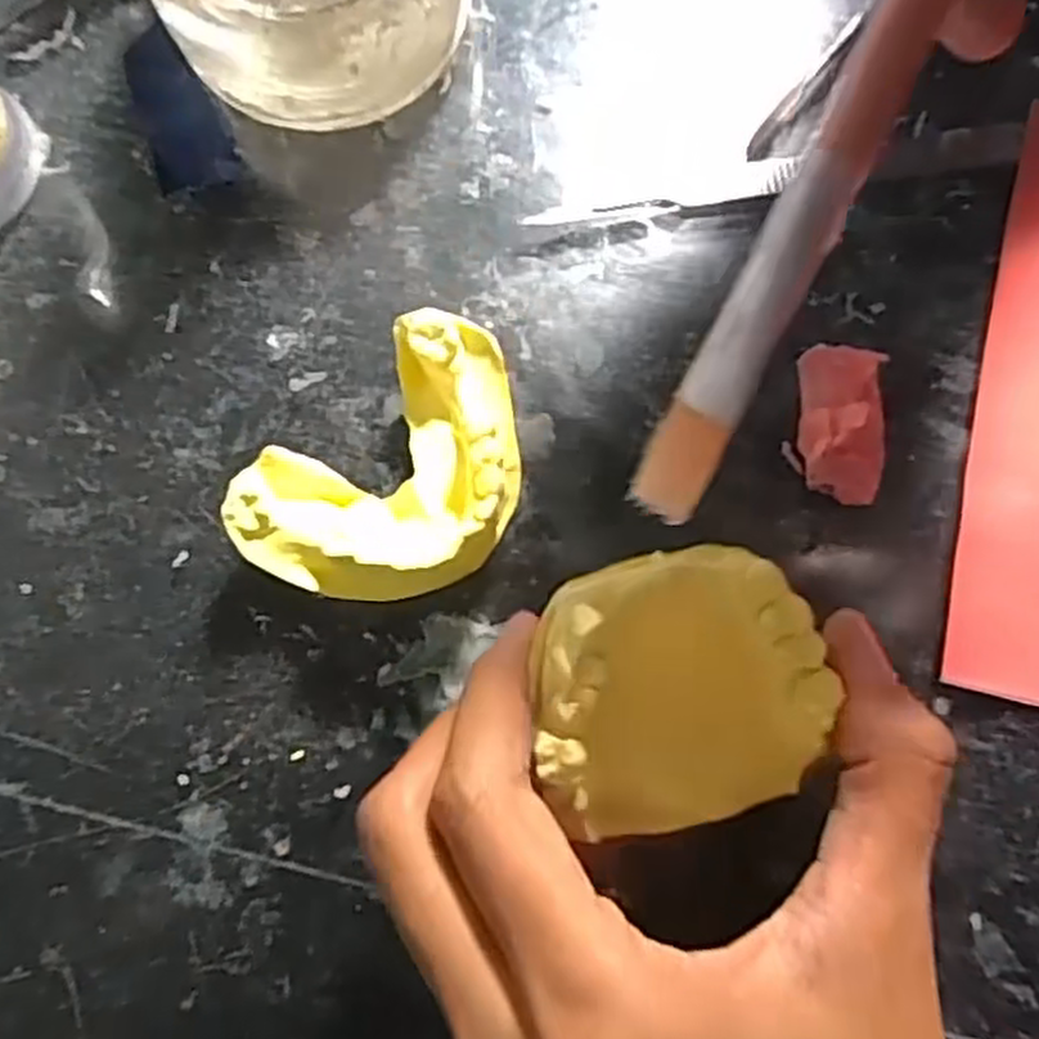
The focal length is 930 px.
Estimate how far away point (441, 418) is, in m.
0.191
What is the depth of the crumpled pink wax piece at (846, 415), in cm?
21.5
